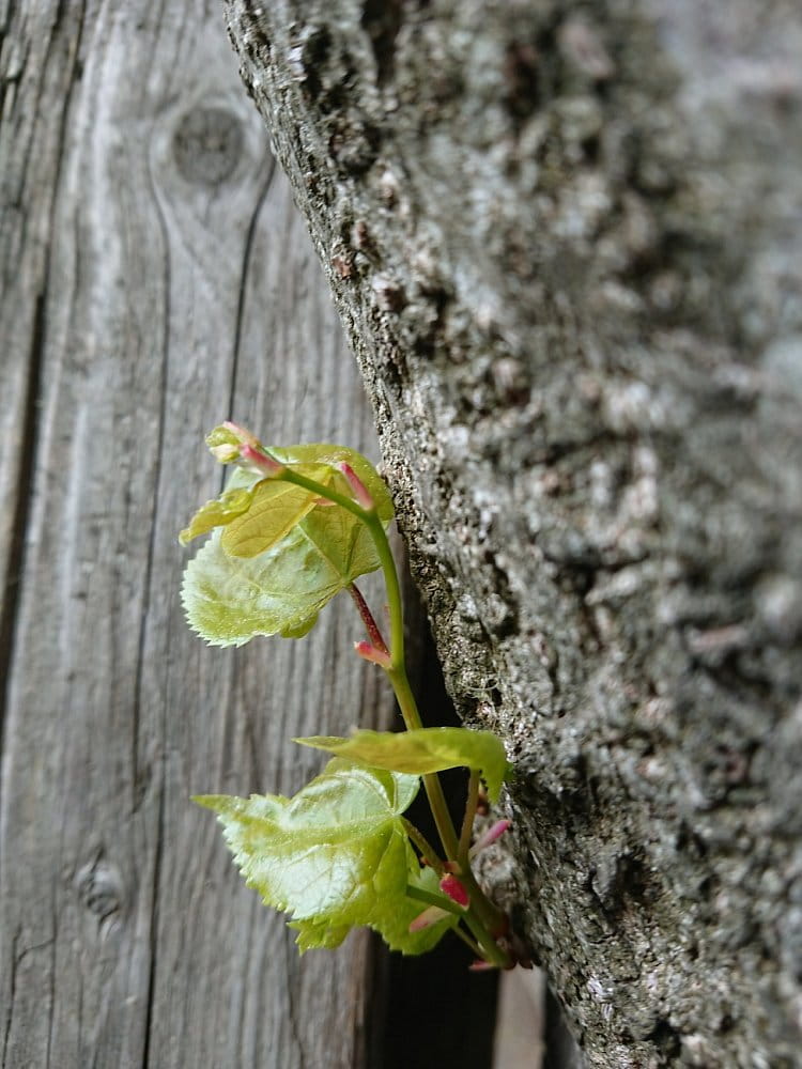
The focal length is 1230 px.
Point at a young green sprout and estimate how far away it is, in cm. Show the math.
Position in the image: (368, 773)
Edge pixels: (248, 431), (415, 953)
Size in the image = sqrt((415 - 248)^2 + (953 - 431)^2) = 548 px
Physical size: about 11.2 cm
Distance = focal length * physical size / size in the image = 1230 * 11.2 / 548 = 25.1 cm
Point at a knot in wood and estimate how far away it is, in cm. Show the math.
Position in the image: (207, 145)
Edge pixels: (197, 184), (217, 107)
Size in the image = sqrt((217 - 197)^2 + (184 - 107)^2) = 80 px
Physical size: about 2.3 cm
Distance = focal length * physical size / size in the image = 1230 * 2.3 / 80 = 35.4 cm
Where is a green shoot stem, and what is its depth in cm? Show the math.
Position in the image: (412, 718)
Edge pixels: (330, 487), (502, 966)
Size in the image = sqrt((502 - 330)^2 + (966 - 487)^2) = 509 px
Physical size: about 10.7 cm
Distance = focal length * physical size / size in the image = 1230 * 10.7 / 509 = 25.9 cm
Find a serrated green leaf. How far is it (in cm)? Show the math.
Position in the image: (325, 846)
Edge pixels: (231, 850), (406, 839)
Size in the image = sqrt((406 - 231)^2 + (850 - 839)^2) = 175 px
Physical size: about 3.5 cm
Distance = focal length * physical size / size in the image = 1230 * 3.5 / 175 = 24.6 cm
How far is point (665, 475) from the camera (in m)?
0.192
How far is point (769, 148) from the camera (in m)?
0.176
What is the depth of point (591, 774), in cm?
22.6
